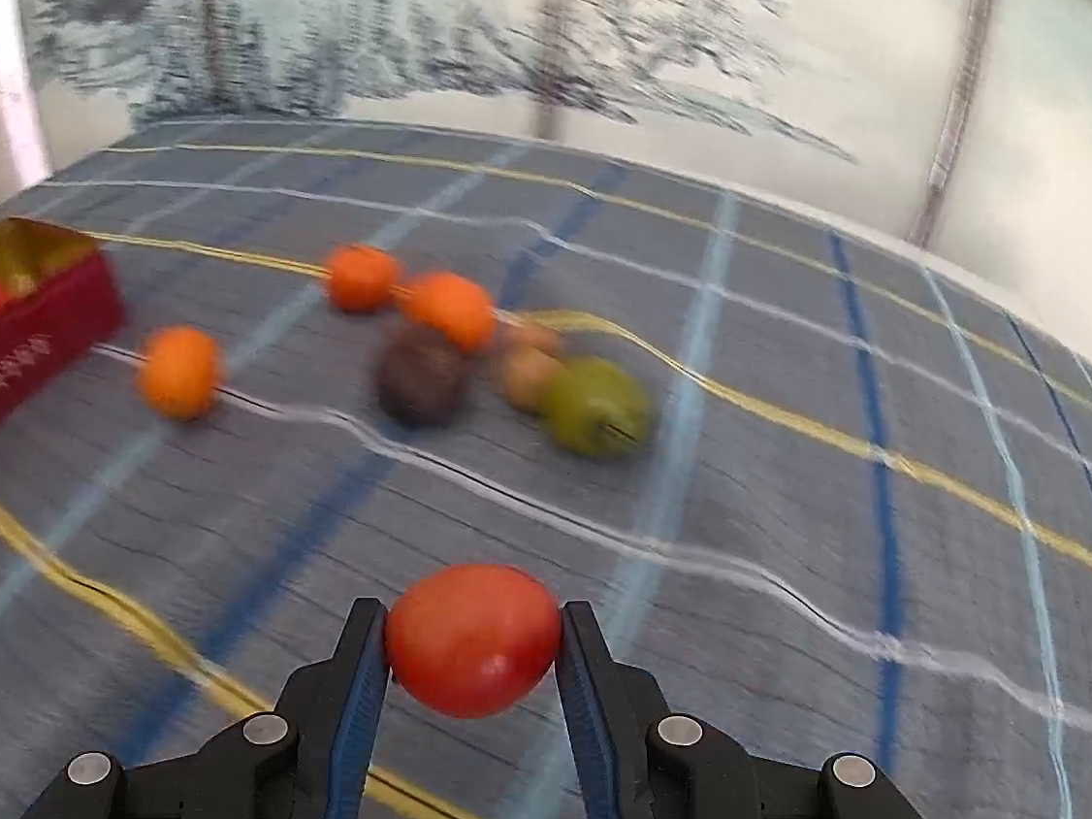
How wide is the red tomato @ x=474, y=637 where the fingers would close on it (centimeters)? 3.3 cm
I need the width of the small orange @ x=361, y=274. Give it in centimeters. 3.8 cm
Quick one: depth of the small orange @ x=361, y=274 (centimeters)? 28.7 cm
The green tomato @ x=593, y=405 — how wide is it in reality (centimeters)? 4.1 cm
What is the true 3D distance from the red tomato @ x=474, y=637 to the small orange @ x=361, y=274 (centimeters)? 22.9 cm
